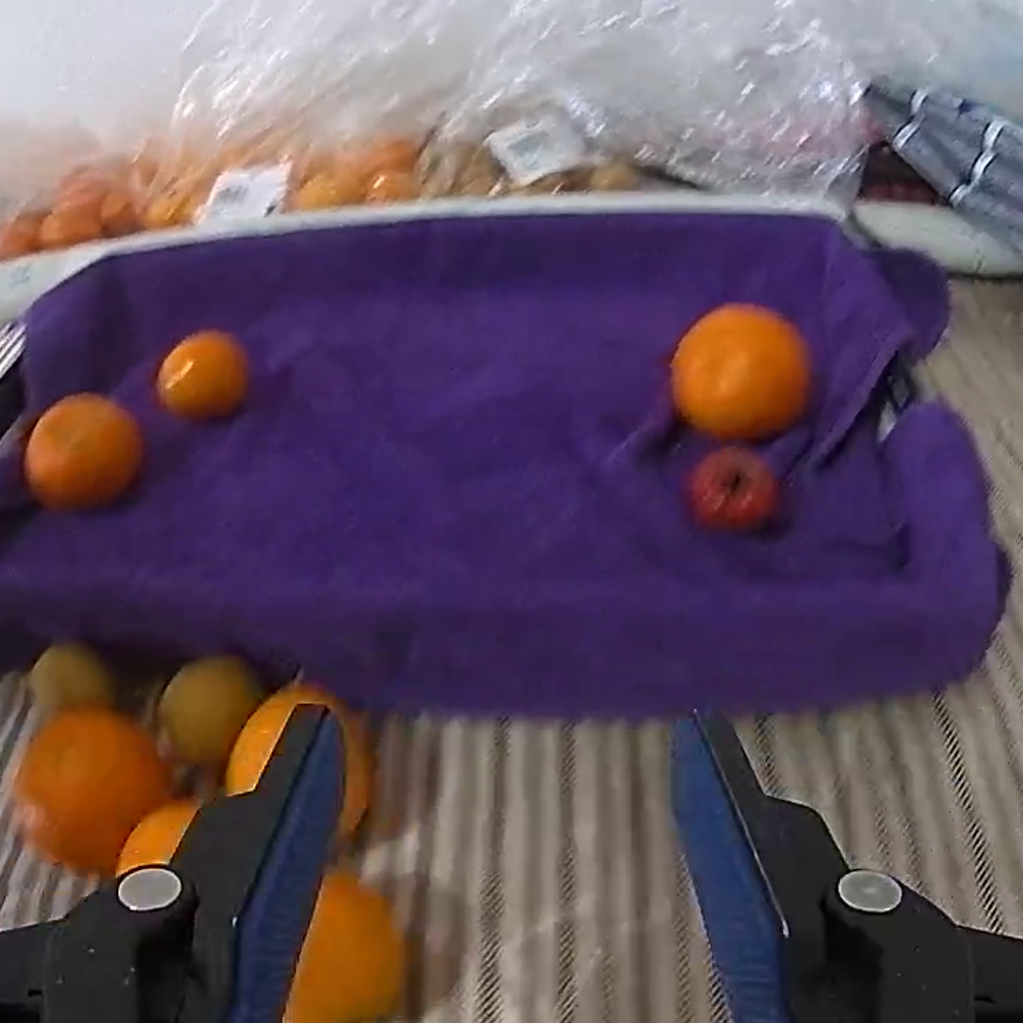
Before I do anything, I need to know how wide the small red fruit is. 2.4cm
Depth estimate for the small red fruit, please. 21.8cm
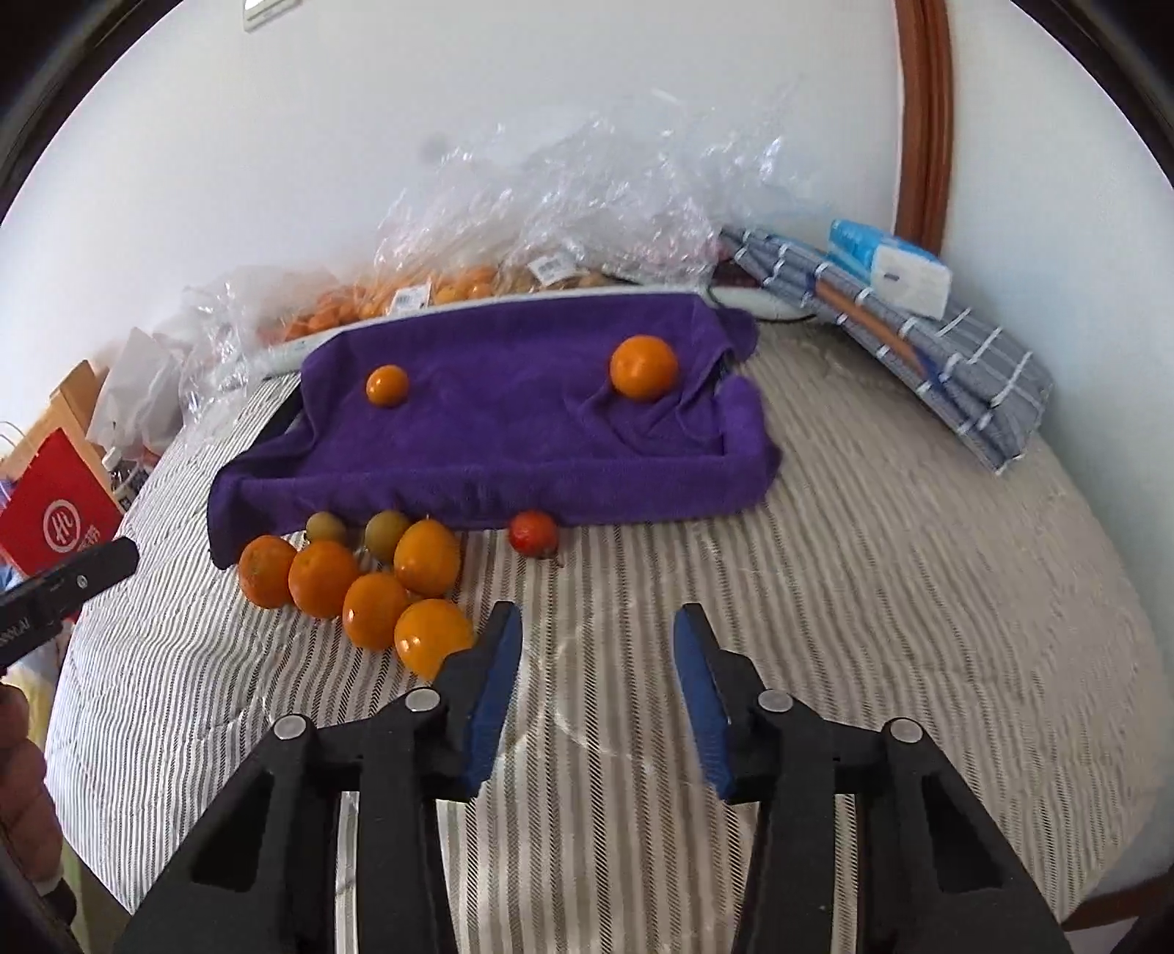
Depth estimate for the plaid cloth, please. 22.3cm
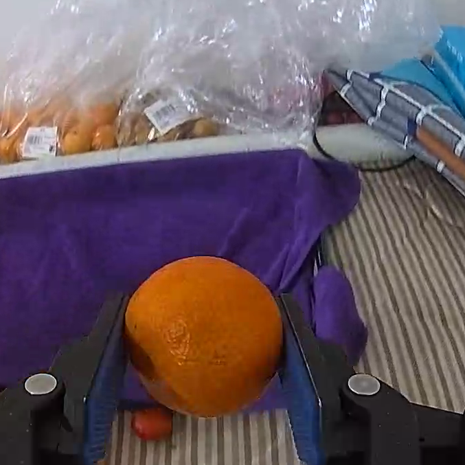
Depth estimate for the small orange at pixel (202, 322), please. 9.4cm
